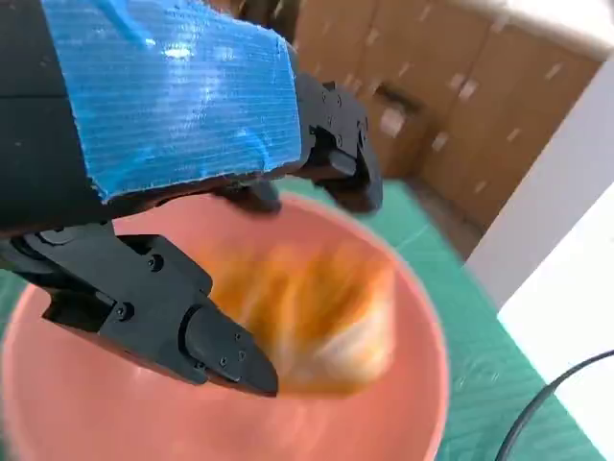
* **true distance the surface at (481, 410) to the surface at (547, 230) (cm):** 67.3
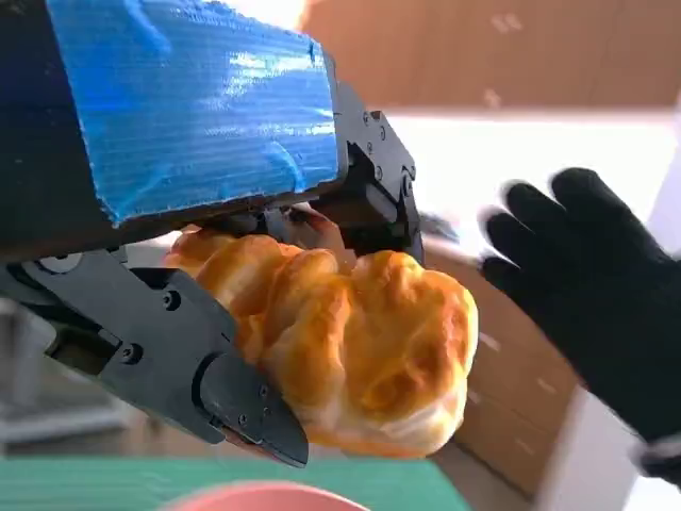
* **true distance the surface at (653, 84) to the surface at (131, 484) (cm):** 181.2
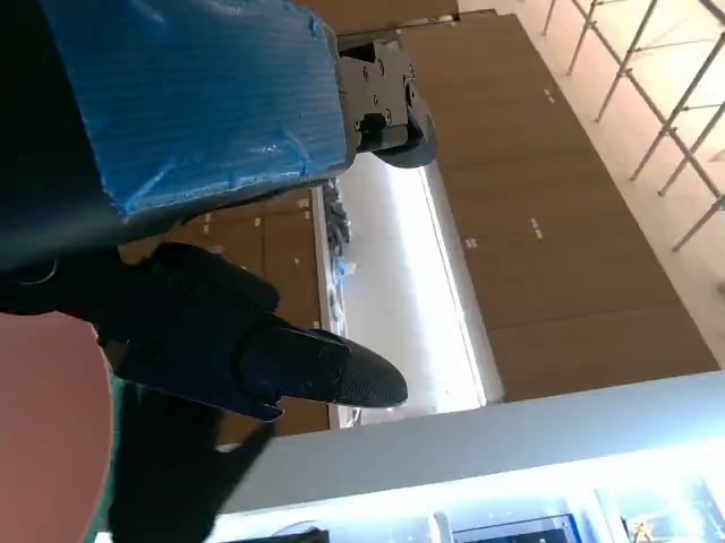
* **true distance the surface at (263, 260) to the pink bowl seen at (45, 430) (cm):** 187.2
